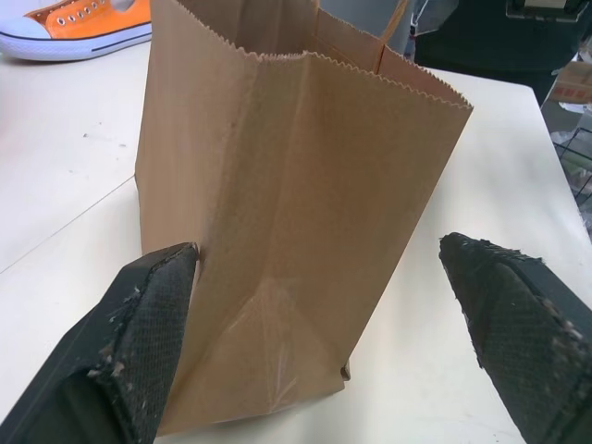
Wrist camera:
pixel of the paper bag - 296,230
